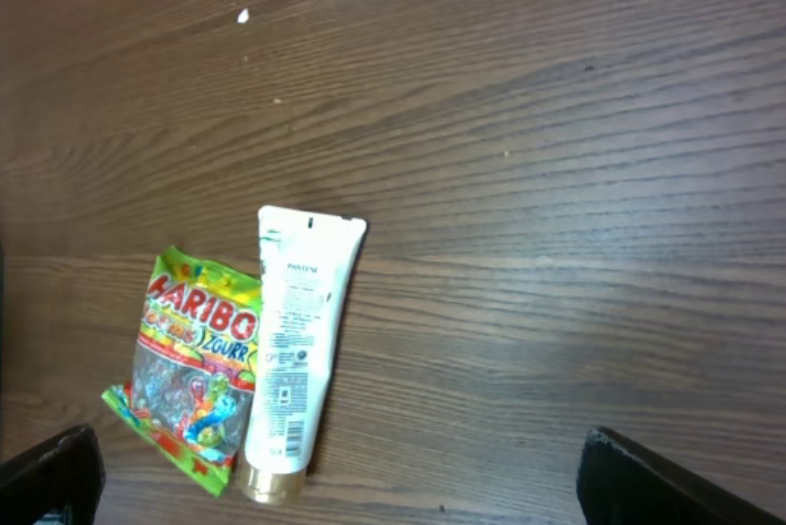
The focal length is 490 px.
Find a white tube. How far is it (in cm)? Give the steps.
Pixel: (309, 241)
Endpoints: (270, 501), (313, 214)
Size in the image = √((313 − 270)² + (501 − 214)²) = 290 px
Physical size ≈ 21.0 cm
Depth = focal length × physical size ÷ size in the image = 490 × 21.0 ÷ 290 = 35.5 cm
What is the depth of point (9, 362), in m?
0.596
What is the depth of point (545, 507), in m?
0.306
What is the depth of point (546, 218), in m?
0.306
